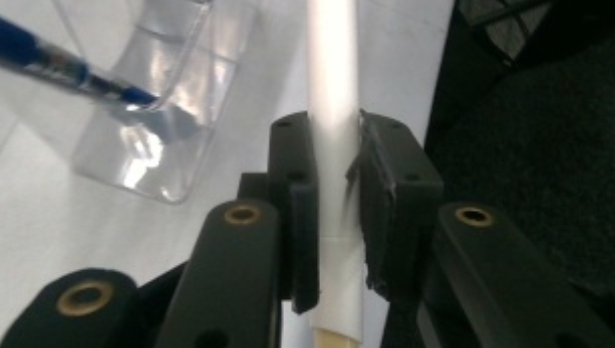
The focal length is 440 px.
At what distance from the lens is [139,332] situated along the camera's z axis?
2.36 inches

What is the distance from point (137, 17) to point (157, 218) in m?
0.111

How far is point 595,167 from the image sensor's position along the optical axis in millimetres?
257

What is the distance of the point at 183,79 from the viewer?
126mm

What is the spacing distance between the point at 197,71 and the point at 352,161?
0.242 ft

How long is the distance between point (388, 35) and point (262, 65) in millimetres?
81

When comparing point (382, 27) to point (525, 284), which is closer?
point (525, 284)

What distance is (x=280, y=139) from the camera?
0.292ft

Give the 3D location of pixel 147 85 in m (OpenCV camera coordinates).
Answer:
(-0.082, -0.045, 0.225)

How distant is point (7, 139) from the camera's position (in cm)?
20.3

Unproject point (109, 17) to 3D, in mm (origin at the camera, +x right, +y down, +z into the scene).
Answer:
(-102, -80, 225)

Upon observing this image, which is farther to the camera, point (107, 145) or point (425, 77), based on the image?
point (425, 77)

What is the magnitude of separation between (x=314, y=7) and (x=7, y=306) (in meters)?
0.181

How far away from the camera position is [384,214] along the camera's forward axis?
0.259 ft

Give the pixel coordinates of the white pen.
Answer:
(334, 141)

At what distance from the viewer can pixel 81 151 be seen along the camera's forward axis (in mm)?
200

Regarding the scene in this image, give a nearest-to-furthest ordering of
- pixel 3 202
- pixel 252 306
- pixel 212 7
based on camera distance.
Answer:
pixel 252 306, pixel 212 7, pixel 3 202

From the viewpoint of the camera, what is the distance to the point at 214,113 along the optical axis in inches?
8.90
